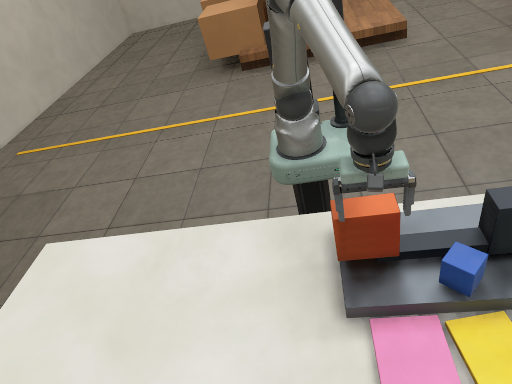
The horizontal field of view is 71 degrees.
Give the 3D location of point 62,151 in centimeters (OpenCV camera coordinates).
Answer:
(-208.7, -43.7, 387.9)

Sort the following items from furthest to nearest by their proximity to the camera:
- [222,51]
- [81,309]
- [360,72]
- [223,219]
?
[222,51]
[223,219]
[81,309]
[360,72]

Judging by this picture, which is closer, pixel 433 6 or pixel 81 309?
pixel 81 309

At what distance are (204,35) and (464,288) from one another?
433.9 centimetres

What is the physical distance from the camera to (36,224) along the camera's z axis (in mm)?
2889

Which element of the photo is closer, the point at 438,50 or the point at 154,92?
the point at 438,50

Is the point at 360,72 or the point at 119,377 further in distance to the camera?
the point at 119,377

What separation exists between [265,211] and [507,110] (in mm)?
1918

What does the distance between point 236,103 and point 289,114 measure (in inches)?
112.08

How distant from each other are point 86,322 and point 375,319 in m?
0.70

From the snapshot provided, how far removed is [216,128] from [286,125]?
8.022 ft

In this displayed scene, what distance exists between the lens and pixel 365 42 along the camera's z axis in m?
4.17

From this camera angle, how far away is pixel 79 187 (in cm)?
319.0

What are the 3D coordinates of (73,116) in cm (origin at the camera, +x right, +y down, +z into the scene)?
(-236.2, -97.7, 465.5)

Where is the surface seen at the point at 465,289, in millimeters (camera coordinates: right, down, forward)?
(398, 185, 684)

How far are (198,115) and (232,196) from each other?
5.023 ft

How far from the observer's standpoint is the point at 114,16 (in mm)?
7281

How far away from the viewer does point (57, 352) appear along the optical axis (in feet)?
2.82

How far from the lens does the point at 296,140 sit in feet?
3.60

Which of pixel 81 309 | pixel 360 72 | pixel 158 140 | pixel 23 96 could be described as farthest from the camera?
pixel 23 96

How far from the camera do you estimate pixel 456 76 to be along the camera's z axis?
10.288ft

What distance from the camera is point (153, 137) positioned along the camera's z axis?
3.62 m

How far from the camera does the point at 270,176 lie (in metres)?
2.66
